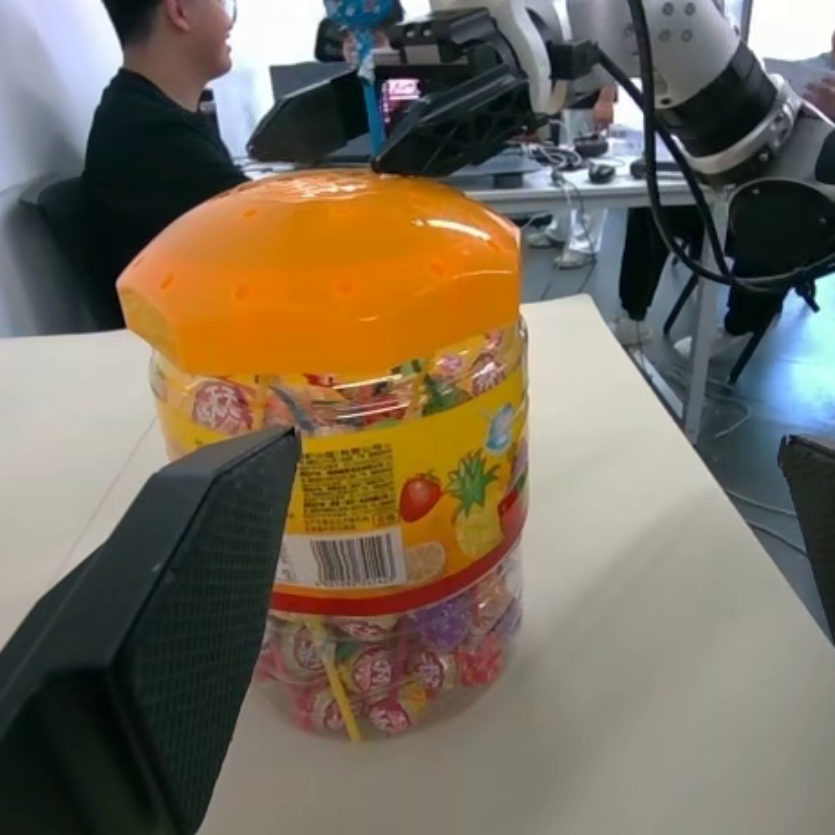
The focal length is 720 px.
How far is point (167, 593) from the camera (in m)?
0.061
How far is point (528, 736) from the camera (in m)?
0.294
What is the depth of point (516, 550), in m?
0.288
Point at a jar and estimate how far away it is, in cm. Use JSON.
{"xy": [344, 420], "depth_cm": 21.3}
